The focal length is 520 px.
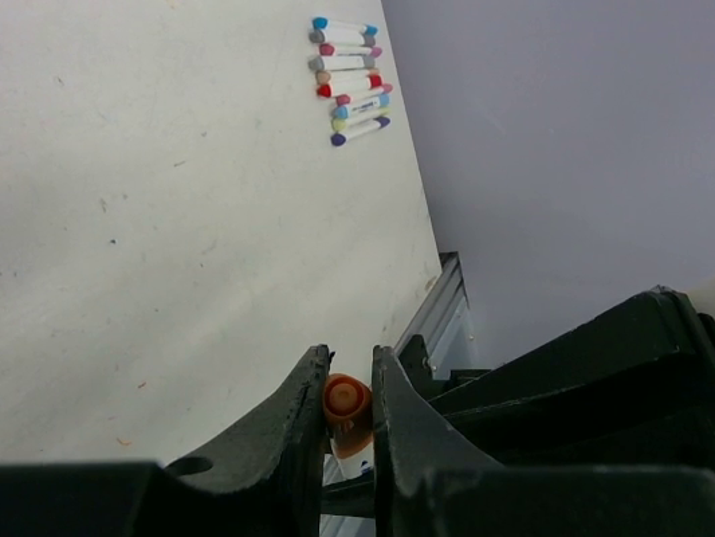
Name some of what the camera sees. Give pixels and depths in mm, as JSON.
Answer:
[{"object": "orange cap", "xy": [346, 416], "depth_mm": 130}]

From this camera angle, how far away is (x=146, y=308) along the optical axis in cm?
31.3

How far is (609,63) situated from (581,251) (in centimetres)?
24.5

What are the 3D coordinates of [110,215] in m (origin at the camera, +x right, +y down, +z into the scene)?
(-0.136, -0.029, 0.295)

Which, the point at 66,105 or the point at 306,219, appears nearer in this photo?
the point at 66,105

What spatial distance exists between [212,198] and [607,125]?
499 millimetres

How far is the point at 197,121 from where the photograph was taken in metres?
0.356

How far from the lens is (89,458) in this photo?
277mm

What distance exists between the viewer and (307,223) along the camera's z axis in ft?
1.523

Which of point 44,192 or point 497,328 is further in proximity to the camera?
point 497,328

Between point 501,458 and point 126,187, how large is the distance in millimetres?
250

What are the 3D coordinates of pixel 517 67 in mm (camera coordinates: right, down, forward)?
(199, -251, 638)

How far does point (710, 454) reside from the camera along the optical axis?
5.35 inches

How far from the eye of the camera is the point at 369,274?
561 mm

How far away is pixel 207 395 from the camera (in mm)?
351

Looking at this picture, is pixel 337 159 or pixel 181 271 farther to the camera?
pixel 337 159

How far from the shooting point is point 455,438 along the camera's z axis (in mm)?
83
